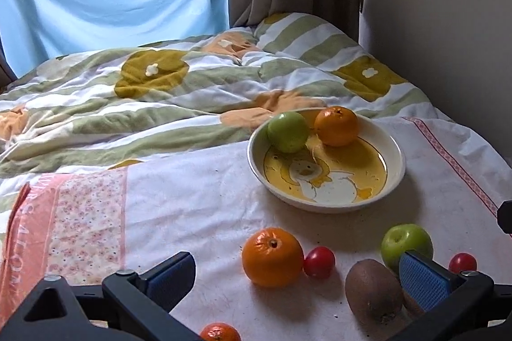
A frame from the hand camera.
Suppose the green apple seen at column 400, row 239 gets flicked horizontally so it leaves the picture as soon as possible. Does it go right or left?
right
If every pixel's y is replaced by the image height minus y, which side of the orange seen at column 273, row 257 does the green apple land on, left or right?
right
